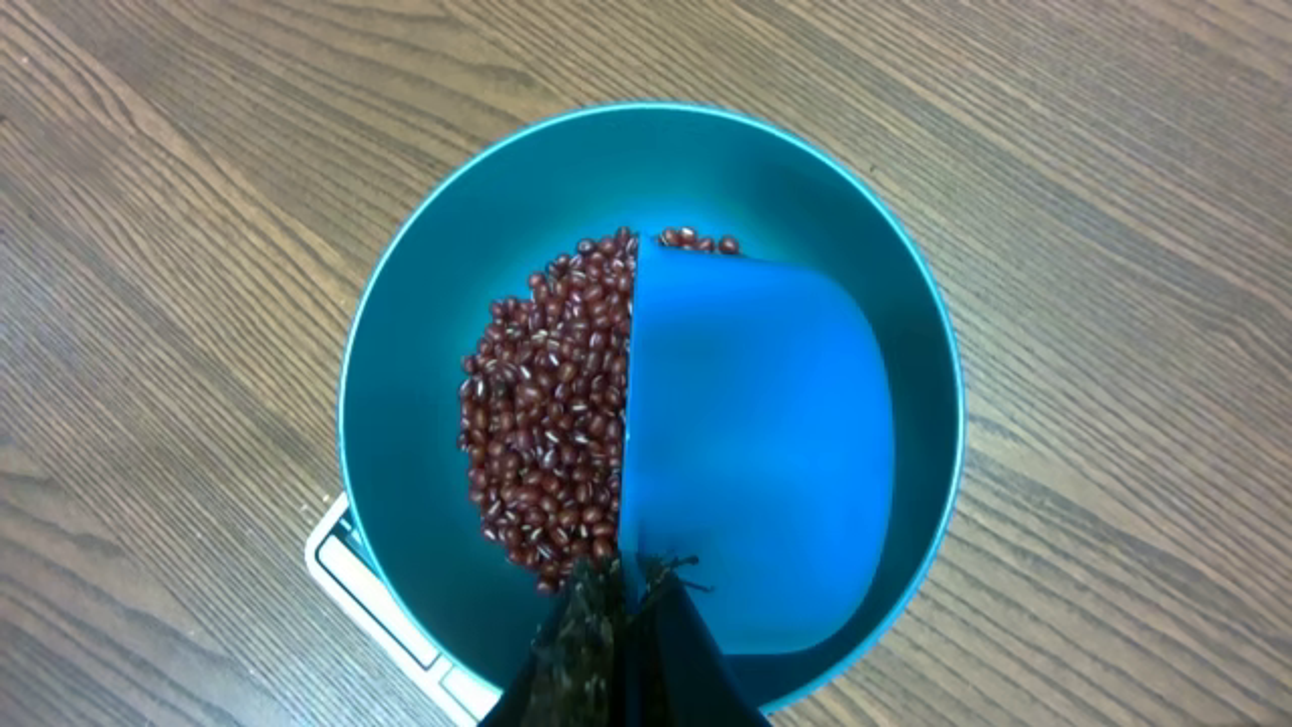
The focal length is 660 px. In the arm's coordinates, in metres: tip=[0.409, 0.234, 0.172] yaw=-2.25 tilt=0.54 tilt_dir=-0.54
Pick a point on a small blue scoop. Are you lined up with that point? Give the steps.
Small blue scoop: pixel (756, 495)
Where the gripper would land: (675, 489)
Error right in the image: about 0.018 m
Error up in the image: about 0.014 m
Image right, in the arm's axes = (cos(yaw), sin(yaw)) = (cos(-2.25), sin(-2.25)) = (-0.628, -0.778)
Image up, in the arm's axes = (-sin(yaw), cos(yaw)) = (0.778, -0.628)
Move = error right * image right + error up * image up = 0.018 * (-0.628, -0.778) + 0.014 * (0.778, -0.628) = (0.000, -0.023) m
New position = tip + move = (0.409, 0.234) + (0.000, -0.023) = (0.409, 0.211) m
Length of the move = sqrt(0.000^2 + (-0.023)^2) = 0.023 m
Lined up (within 0.02 m)? 0.023 >= 0.02, so no
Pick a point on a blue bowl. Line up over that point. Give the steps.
Blue bowl: pixel (649, 168)
Where the gripper would land: (675, 489)
Error right in the image: about -0.006 m
Error up in the image: about 0.107 m
Image right, in the arm's axes = (cos(yaw), sin(yaw)) = (cos(-2.25), sin(-2.25)) = (-0.628, -0.778)
Image up, in the arm's axes = (-sin(yaw), cos(yaw)) = (0.778, -0.628)
Move = error right * image right + error up * image up = -0.006 * (-0.628, -0.778) + 0.107 * (0.778, -0.628) = (0.087, -0.063) m
New position = tip + move = (0.409, 0.234) + (0.087, -0.063) = (0.496, 0.171) m
Length of the move = sqrt(0.087^2 + (-0.063)^2) = 0.107 m
Lined up before the move (within 0.02 m)? 0.107 >= 0.02, so no
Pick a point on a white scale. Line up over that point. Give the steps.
White scale: pixel (338, 566)
Where the gripper would land: (675, 489)
Error right in the image: about -0.138 m
Error up in the image: about -0.033 m
Image right, in the arm's axes = (cos(yaw), sin(yaw)) = (cos(-2.25), sin(-2.25)) = (-0.628, -0.778)
Image up, in the arm's axes = (-sin(yaw), cos(yaw)) = (0.778, -0.628)
Move = error right * image right + error up * image up = -0.138 * (-0.628, -0.778) + (-0.033) * (0.778, -0.628) = (0.061, 0.128) m
New position = tip + move = (0.409, 0.234) + (0.061, 0.128) = (0.470, 0.362) m
Length of the move = sqrt(0.061^2 + 0.128^2) = 0.142 m
Lined up before the move (within 0.02 m)? 0.142 >= 0.02, so no
